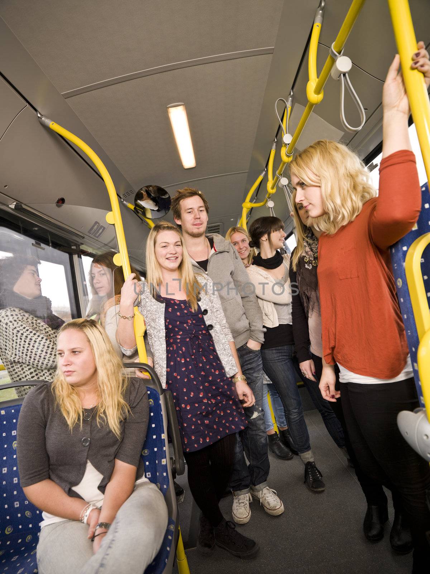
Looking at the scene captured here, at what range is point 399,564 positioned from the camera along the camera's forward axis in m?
1.66

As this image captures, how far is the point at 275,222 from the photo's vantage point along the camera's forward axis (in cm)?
290

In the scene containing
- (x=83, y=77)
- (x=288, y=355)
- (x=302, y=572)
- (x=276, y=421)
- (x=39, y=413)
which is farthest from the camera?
(x=276, y=421)

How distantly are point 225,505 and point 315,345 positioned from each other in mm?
1616

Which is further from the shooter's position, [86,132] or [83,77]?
[86,132]

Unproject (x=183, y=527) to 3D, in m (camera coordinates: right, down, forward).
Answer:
(-0.24, 1.81, 2.42)

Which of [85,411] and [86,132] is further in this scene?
[86,132]

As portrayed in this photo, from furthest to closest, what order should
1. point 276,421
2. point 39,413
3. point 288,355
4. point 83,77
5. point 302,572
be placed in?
point 276,421
point 288,355
point 83,77
point 302,572
point 39,413

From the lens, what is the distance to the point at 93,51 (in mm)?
2004

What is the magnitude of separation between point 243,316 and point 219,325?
1.22 feet

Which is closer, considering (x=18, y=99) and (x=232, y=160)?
(x=18, y=99)

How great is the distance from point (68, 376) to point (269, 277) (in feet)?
5.77

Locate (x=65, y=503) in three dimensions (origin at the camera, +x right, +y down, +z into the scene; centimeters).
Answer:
(-61, 88, 131)

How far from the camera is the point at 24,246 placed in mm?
1773

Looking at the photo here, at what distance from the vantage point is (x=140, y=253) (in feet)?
7.72

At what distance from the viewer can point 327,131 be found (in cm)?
307

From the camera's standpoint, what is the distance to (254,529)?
2.18 m

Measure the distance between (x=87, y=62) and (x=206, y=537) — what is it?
3.15 m

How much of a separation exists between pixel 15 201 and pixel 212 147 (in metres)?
2.02

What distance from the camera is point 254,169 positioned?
411 centimetres

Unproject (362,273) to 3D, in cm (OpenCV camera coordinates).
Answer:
(57, -5, 124)

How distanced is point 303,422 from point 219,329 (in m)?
1.26

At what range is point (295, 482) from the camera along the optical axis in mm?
2691
